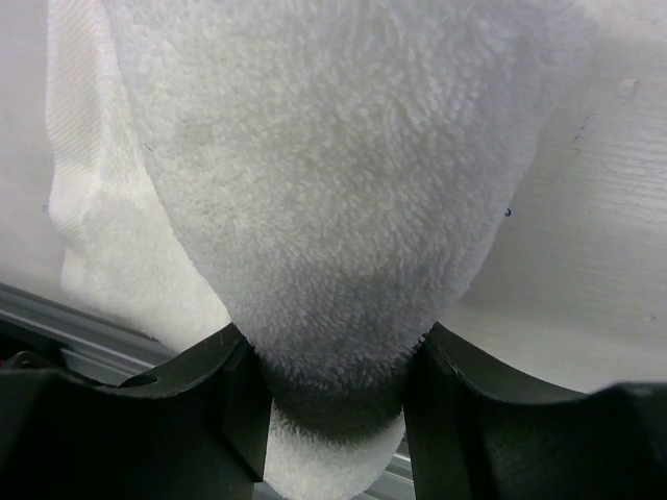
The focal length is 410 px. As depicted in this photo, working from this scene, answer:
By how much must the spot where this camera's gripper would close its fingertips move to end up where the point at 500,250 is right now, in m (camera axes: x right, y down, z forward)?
(0.061, -0.020, 0.005)

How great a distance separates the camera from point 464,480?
0.070 metres

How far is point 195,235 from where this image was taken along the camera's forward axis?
0.081 metres

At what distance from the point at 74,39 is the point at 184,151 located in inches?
6.04

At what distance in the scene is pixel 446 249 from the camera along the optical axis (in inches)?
3.07

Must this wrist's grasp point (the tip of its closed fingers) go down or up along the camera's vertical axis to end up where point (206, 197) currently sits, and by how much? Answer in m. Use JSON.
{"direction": "up", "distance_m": 0.029}

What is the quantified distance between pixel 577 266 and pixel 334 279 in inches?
4.32

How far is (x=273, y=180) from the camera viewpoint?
7.0 centimetres

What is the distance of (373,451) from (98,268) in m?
0.167

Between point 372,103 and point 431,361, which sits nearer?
point 372,103

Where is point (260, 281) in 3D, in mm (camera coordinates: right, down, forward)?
(-16, 5, 83)

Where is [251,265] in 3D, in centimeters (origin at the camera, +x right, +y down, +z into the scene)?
(-1.8, 0.2, 8.0)

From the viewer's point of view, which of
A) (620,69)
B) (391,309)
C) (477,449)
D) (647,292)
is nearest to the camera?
(477,449)

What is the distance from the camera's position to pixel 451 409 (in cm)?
7.4

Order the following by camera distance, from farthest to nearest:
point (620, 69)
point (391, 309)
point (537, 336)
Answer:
point (537, 336)
point (620, 69)
point (391, 309)

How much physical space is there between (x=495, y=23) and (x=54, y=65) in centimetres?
20.4

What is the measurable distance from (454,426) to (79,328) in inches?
11.74

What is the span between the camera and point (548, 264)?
0.150m

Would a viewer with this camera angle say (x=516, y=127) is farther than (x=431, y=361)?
No

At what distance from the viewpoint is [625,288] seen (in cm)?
14.4

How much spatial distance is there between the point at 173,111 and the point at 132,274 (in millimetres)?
160

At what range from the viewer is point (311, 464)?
0.130m

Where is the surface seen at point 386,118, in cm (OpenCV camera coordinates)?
(0.7, -2.1, 6.3)

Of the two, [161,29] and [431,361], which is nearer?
[161,29]

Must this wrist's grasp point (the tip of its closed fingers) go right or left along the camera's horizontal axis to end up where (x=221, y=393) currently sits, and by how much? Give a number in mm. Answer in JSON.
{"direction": "left", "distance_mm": 21}

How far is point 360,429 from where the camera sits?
4.62 inches

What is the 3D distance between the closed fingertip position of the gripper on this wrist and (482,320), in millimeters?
64
